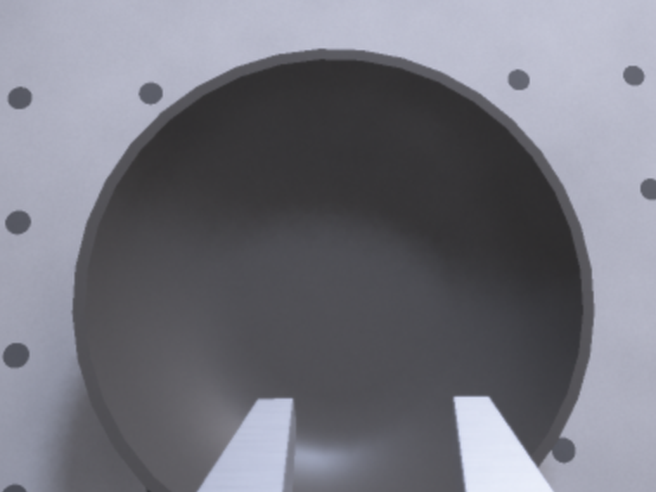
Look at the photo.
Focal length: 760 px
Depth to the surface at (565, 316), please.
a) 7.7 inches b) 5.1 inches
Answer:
a
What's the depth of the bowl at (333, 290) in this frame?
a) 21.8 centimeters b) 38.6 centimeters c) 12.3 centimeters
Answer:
a
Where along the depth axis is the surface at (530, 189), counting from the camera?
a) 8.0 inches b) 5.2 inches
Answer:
a
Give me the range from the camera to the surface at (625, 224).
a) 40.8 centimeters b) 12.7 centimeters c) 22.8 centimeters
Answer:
c
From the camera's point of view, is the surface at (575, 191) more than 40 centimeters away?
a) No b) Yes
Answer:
a
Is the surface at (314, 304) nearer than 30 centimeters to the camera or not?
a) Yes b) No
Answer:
a
